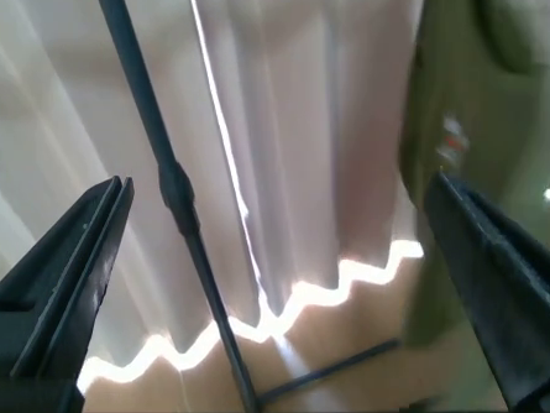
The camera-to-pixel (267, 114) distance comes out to 75.8 centimetres.
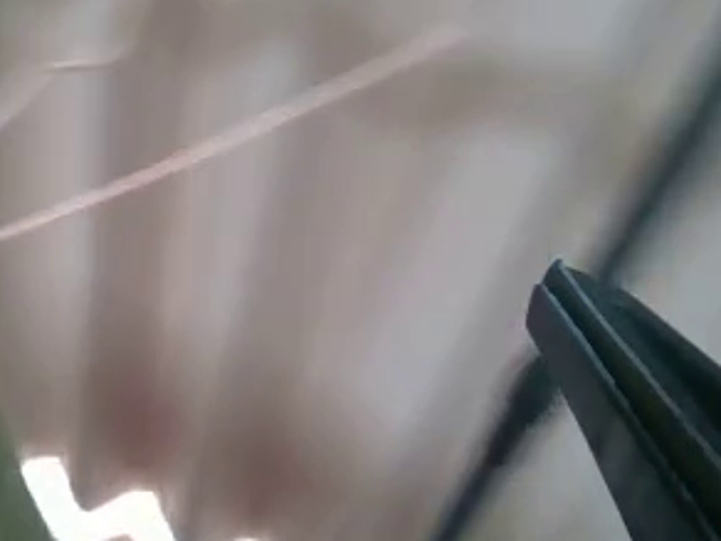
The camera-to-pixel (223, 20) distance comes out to 71.0 centimetres.
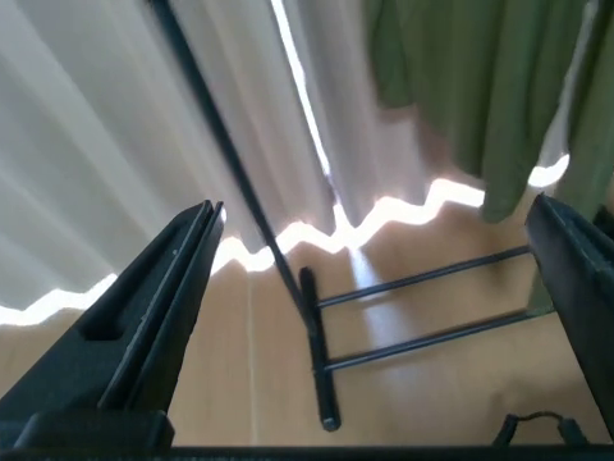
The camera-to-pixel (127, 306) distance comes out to 13.4 centimetres.
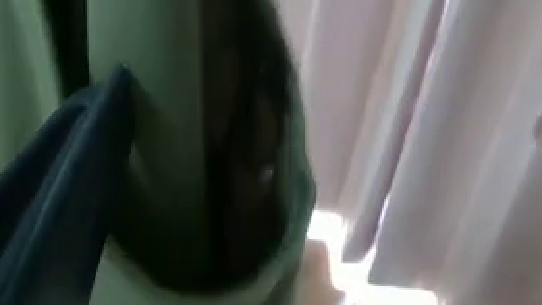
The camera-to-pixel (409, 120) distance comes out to 102.7 centimetres.
